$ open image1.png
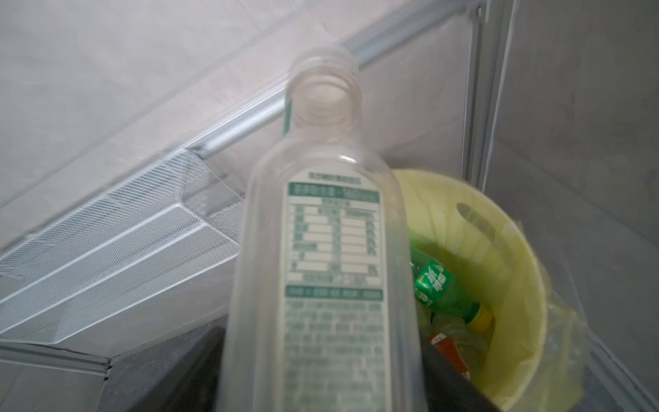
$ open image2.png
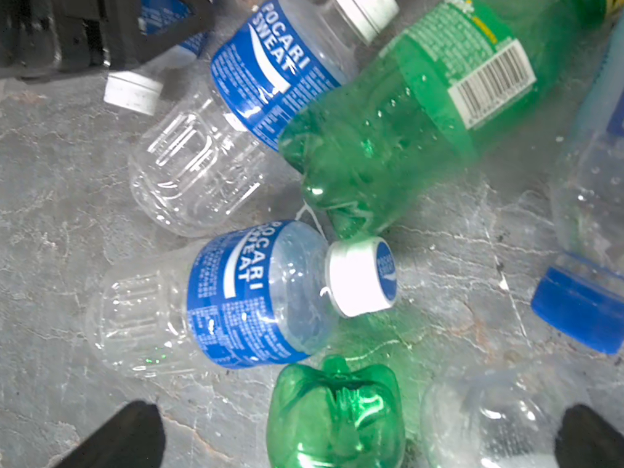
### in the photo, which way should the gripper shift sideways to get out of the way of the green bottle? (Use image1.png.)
left

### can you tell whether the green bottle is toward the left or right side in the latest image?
right

